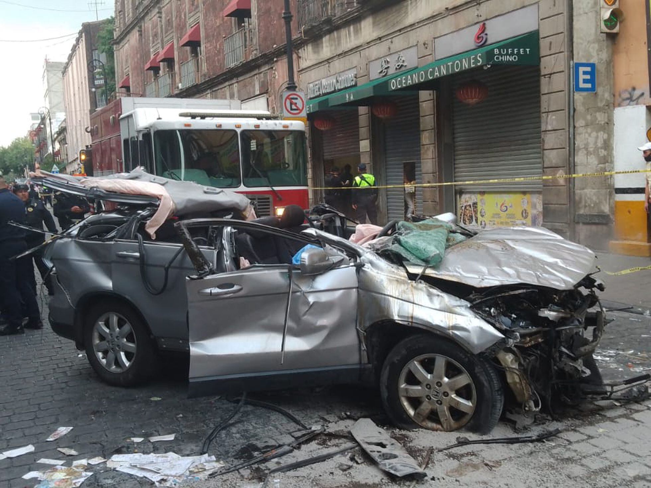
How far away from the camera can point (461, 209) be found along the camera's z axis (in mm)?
16391

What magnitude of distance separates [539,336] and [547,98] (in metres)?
9.54

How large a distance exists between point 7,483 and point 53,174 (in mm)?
3373

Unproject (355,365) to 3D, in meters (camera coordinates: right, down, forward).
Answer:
(0.21, 0.85, 4.64)

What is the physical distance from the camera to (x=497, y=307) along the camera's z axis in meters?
4.36

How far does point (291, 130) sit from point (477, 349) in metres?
8.41

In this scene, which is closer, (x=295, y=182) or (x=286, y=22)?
(x=295, y=182)

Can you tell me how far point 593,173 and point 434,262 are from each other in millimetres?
7805

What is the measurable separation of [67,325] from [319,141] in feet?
58.9

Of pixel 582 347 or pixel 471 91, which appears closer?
pixel 582 347

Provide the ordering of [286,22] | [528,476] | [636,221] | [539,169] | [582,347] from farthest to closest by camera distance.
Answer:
1. [286,22]
2. [539,169]
3. [636,221]
4. [582,347]
5. [528,476]

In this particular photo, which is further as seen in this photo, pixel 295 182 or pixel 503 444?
pixel 295 182

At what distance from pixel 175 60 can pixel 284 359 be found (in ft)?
116

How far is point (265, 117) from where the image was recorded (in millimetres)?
12148

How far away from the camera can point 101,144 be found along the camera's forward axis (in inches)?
660

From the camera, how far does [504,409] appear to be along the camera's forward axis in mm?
4605

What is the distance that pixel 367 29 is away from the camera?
18.9 m

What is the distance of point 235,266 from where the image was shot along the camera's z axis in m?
5.05

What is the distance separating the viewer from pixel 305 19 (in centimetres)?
2186

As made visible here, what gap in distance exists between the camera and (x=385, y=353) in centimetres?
464

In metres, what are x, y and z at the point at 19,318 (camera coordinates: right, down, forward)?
(-3.78, 0.93, 8.14)

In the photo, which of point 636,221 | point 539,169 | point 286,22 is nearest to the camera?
point 636,221

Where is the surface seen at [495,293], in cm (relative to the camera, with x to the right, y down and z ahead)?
(113, 33, 438)
